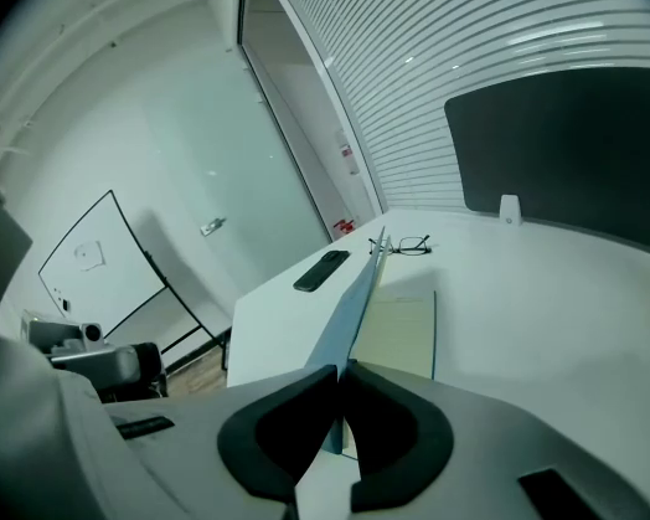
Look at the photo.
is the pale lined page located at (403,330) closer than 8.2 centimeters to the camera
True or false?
False
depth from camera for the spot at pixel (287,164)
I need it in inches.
55.0 inches.
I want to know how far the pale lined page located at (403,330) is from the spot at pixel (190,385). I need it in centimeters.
roughly 212.3 centimeters
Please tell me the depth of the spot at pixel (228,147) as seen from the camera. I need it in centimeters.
122.4 centimeters from the camera.
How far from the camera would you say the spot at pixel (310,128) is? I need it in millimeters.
1591 millimeters, roughly.
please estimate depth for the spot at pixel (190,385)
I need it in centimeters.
The camera is 138.2 centimeters from the spot at pixel (190,385).
